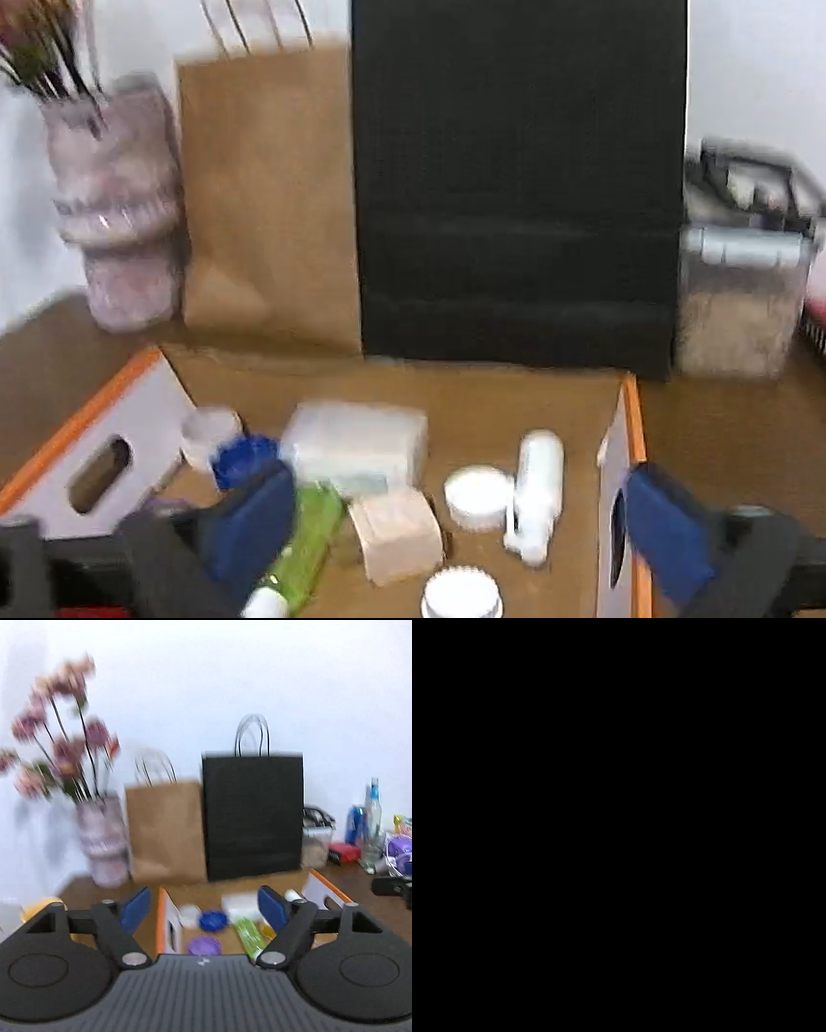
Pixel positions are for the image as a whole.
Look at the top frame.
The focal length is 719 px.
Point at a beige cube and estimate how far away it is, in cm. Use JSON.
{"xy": [400, 536], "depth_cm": 36.2}
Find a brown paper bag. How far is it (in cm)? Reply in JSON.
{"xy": [270, 199], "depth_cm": 62.6}
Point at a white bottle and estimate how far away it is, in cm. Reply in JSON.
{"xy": [534, 492], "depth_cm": 40.6}
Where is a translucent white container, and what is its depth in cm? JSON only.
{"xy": [356, 444], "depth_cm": 43.2}
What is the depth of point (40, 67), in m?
0.571
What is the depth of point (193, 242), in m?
0.690
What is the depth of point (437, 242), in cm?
56.1
